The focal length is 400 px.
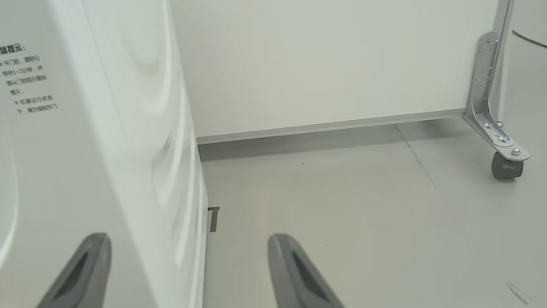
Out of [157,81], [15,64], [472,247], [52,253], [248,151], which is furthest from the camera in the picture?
[248,151]

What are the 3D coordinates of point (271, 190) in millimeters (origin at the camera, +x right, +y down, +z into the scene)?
(-9, 73, 846)

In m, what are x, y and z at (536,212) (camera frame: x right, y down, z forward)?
(0.411, 0.098, 0.745)

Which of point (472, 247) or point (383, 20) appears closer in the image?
point (472, 247)

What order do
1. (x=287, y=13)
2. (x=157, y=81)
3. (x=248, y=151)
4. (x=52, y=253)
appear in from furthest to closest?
(x=248, y=151) > (x=287, y=13) > (x=157, y=81) > (x=52, y=253)

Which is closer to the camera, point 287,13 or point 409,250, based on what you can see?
point 409,250

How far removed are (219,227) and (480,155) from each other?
525 millimetres

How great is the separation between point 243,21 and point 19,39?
59.8 cm

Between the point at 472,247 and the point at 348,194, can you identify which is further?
the point at 348,194

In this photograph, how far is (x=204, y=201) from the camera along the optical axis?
2.581ft

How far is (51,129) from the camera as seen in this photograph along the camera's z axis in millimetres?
246

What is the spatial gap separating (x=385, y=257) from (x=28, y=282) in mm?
531

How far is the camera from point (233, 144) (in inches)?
40.50

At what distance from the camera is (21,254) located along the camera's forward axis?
0.939ft

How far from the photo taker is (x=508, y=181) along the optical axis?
0.821 metres

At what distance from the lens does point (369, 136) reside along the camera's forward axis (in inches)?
39.22

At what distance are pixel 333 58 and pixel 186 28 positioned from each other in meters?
0.277

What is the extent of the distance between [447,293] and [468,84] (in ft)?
1.463

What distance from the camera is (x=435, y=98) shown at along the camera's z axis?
0.900 m

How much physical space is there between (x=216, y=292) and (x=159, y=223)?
0.265 meters

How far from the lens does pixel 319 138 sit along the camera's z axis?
101.1cm

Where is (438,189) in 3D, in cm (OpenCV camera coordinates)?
(28.5, 6.7, 81.2)

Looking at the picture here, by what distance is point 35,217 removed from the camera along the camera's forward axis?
0.272 meters
